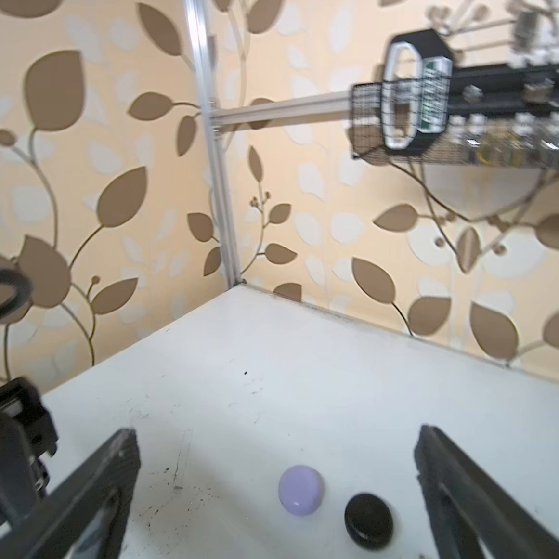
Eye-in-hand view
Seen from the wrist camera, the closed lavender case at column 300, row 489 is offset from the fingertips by 2.9 cm to the right.
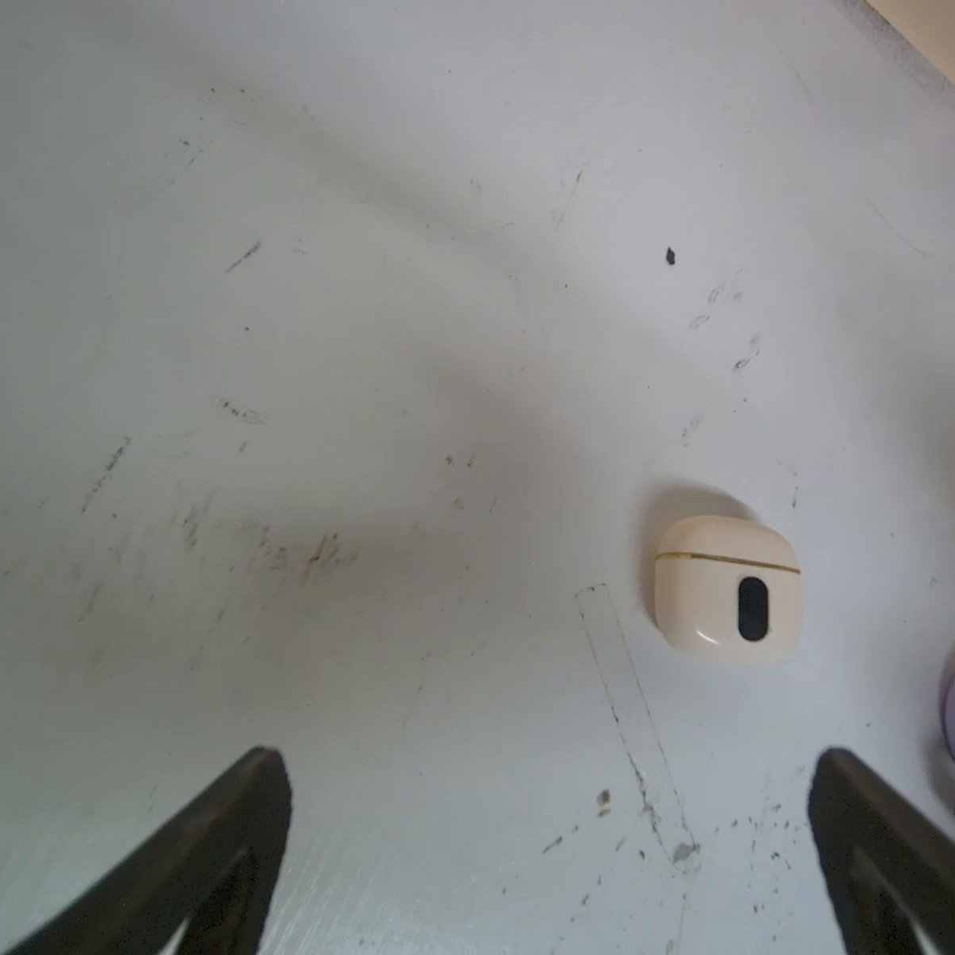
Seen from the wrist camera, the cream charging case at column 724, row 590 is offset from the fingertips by 5.7 cm to the right.
